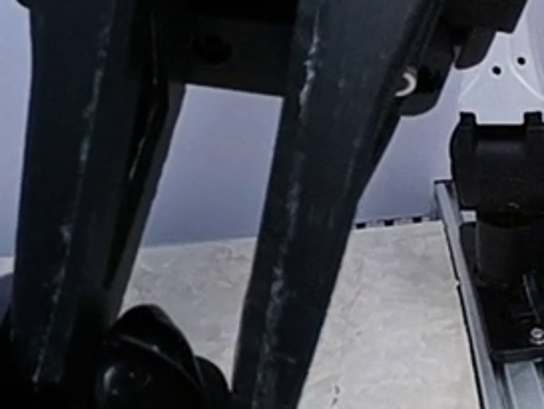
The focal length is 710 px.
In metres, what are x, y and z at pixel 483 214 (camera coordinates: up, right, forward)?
(-0.008, 0.158, 0.513)

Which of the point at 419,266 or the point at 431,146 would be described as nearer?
the point at 419,266

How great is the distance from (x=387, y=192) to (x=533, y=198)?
11.51 inches

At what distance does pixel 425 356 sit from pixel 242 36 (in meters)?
0.42

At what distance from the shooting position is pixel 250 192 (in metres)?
0.77

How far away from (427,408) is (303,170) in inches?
16.01

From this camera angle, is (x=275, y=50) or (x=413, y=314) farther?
(x=413, y=314)

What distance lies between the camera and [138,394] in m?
0.08

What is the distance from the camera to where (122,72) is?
77 mm

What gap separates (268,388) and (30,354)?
0.03 metres

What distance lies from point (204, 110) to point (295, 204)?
67.7 centimetres

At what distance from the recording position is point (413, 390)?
46.7cm

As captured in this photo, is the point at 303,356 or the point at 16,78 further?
the point at 16,78

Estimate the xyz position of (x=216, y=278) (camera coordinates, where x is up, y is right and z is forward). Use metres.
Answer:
(-0.068, -0.051, 0.651)

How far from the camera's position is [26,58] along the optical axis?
0.75 meters

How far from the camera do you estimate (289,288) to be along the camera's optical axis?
0.254ft

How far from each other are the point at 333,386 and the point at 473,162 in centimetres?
18.2

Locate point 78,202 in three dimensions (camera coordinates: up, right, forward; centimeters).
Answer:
(0.0, -2.1, 7.6)

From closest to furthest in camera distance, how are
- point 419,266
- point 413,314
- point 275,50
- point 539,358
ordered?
point 275,50 < point 539,358 < point 413,314 < point 419,266

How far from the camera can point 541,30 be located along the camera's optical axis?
67.7 cm

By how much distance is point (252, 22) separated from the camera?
0.12m

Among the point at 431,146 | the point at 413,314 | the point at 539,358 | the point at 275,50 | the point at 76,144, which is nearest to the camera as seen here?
the point at 76,144

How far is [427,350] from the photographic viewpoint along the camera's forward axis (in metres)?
0.51
